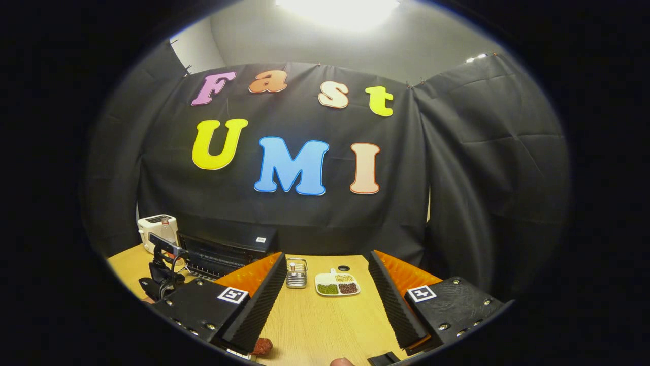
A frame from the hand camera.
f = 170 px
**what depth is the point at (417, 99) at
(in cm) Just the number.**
89.6

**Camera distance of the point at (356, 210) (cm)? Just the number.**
77.8

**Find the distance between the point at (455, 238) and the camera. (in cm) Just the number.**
58.3

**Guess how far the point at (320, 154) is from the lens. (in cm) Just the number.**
76.9

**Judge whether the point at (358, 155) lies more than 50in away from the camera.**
no

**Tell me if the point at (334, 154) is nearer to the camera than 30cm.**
no

